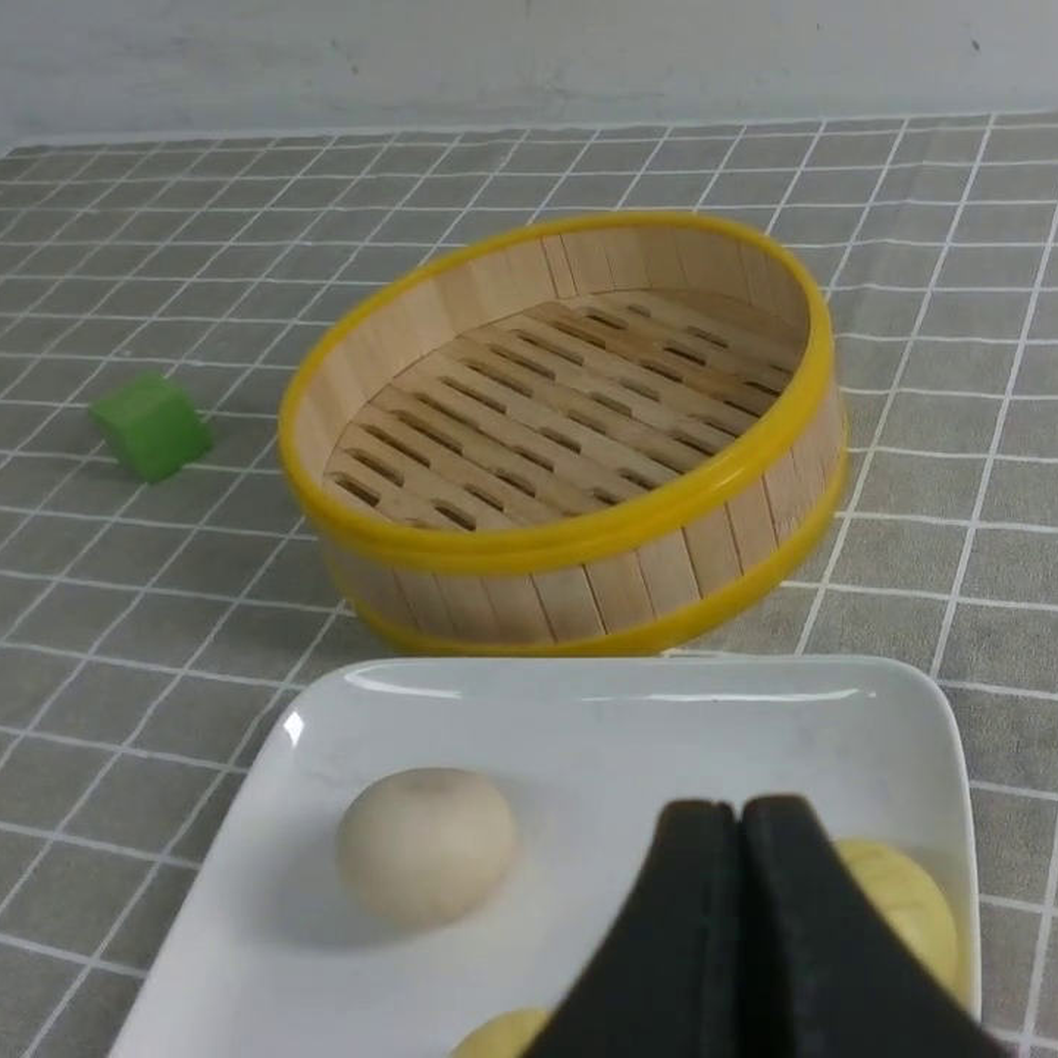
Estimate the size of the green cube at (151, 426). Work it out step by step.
Actual size ≈ 4.7 cm
Opposite edges: (127, 384), (177, 471)
Apparent size = √((177 - 127)² + (471 - 384)²) = 100 px
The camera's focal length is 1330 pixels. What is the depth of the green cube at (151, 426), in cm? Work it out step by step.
Distance = focal length × actual size / apparent size = 1330 × 4.7 / 100 = 62.5 cm
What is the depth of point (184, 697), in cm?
53.2
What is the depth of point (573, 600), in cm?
47.4
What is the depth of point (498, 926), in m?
0.413
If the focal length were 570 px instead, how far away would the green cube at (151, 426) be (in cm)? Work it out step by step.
Distance = focal length × actual size / apparent size = 570 × 4.7 / 100 = 26.8 cm
